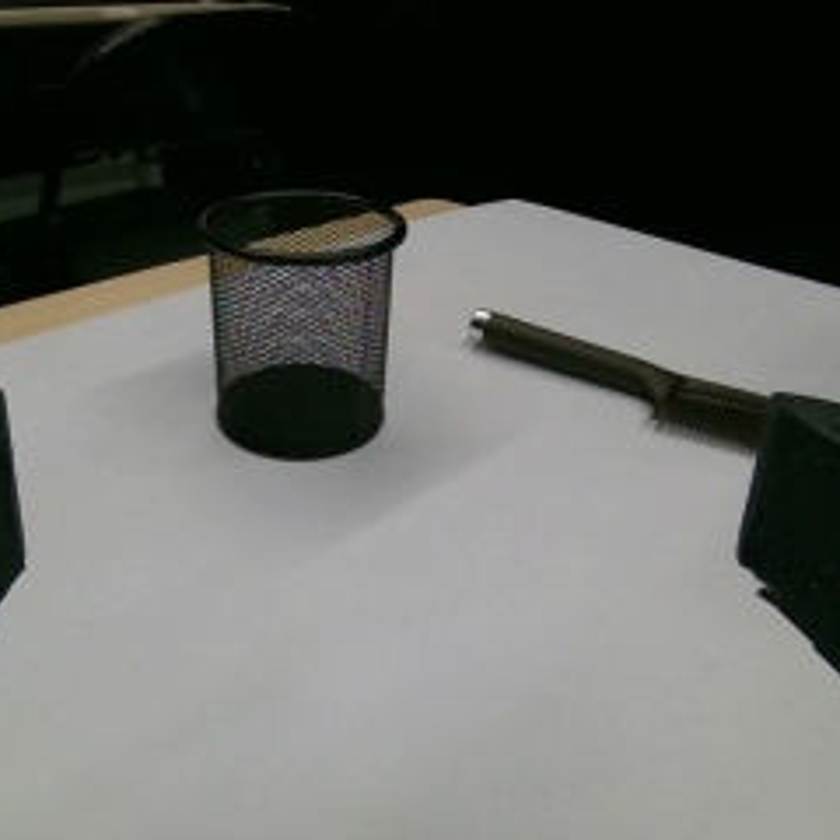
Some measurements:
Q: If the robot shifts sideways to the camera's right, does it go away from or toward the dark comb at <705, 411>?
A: Toward.
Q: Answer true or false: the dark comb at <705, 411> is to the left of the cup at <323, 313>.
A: False.
